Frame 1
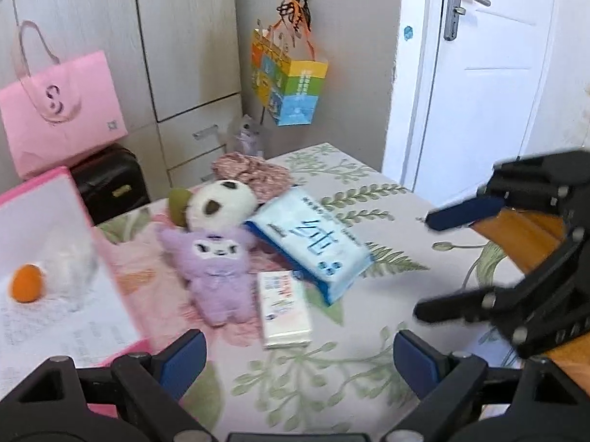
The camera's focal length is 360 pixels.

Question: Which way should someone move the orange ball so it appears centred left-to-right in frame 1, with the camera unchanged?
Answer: right

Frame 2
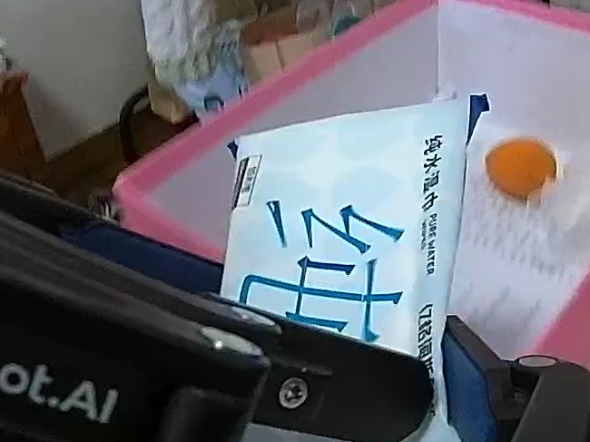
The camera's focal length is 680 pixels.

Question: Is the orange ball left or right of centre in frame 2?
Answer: right

